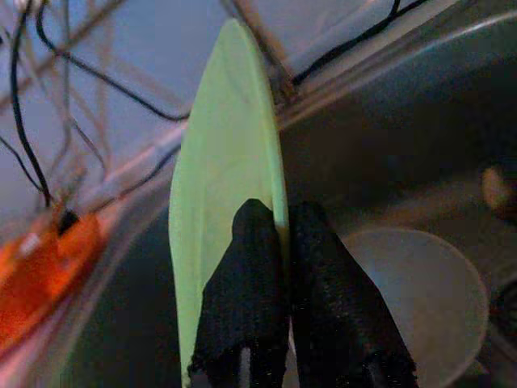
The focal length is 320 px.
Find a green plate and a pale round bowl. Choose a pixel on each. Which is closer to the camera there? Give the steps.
Green plate: at (226, 178), depth ~ 17.5 cm
Pale round bowl: at (425, 299), depth ~ 32.6 cm
Compare the depths: 17.5 < 32.6
Answer: green plate
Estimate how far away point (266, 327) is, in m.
0.056
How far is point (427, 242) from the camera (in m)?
0.341
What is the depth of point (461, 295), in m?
0.305
